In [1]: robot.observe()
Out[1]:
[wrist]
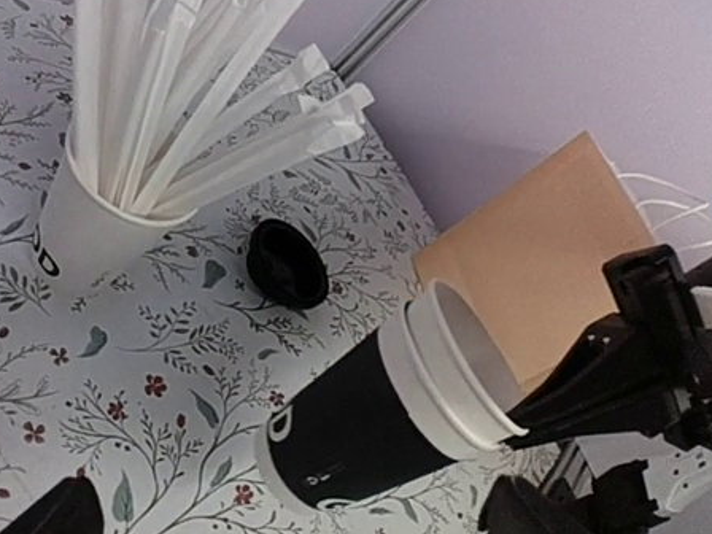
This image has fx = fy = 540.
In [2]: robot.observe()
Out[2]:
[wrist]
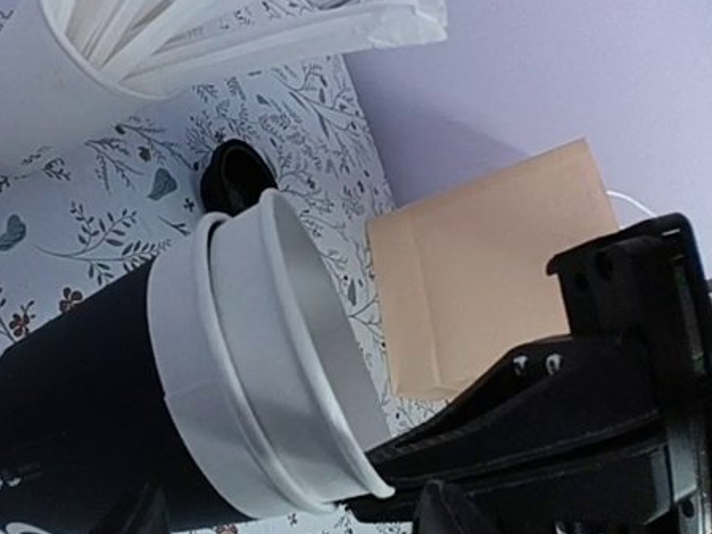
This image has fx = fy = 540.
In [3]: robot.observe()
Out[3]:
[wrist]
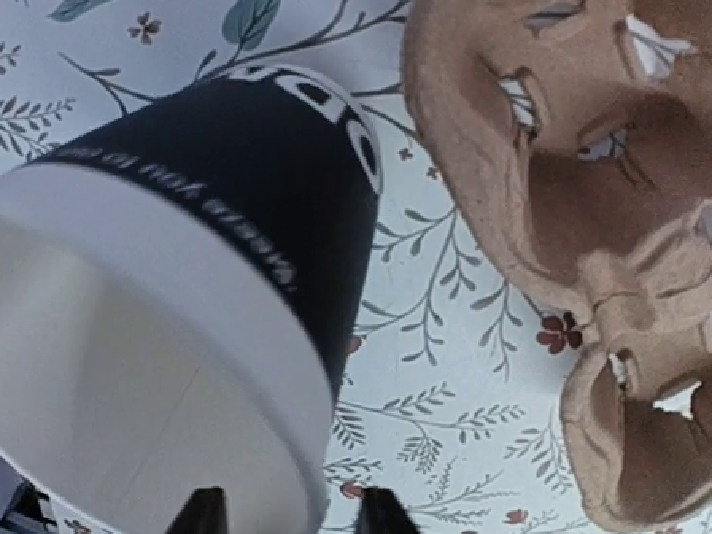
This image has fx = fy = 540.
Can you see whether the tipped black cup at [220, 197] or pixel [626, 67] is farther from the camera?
Pixel [626, 67].
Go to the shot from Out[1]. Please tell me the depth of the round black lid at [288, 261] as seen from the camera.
It's roughly 19.8 inches from the lens.
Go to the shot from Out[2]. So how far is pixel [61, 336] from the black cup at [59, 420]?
0.9 inches
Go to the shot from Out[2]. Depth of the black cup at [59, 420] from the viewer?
I'd estimate 4.4 inches.
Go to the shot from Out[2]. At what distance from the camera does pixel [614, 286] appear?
Estimated at 5.2 inches.
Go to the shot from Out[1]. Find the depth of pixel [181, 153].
I'd estimate 10.8 inches.
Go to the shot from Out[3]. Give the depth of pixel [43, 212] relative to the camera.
2.6 inches, roughly.
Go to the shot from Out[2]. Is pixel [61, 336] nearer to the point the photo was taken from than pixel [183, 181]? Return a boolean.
True
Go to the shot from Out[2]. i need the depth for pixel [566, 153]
20.8 inches from the camera.
